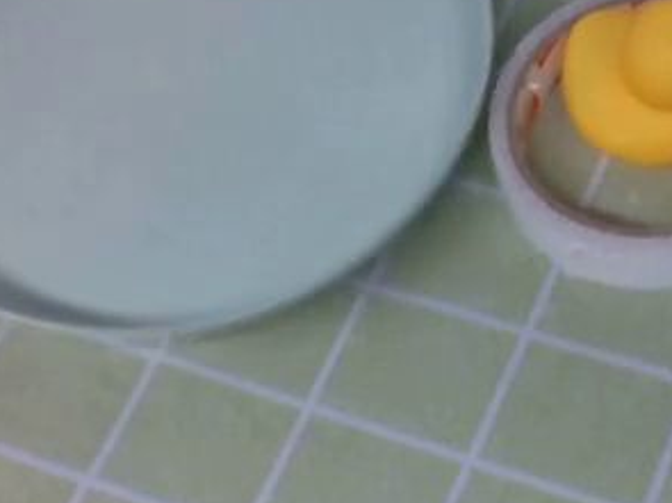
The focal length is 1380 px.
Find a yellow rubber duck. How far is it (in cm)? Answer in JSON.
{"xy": [650, 80], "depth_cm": 33.7}
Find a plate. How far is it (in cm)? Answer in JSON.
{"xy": [194, 76], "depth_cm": 39.6}
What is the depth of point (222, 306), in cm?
36.2
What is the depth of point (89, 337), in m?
0.362
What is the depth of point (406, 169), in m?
0.373
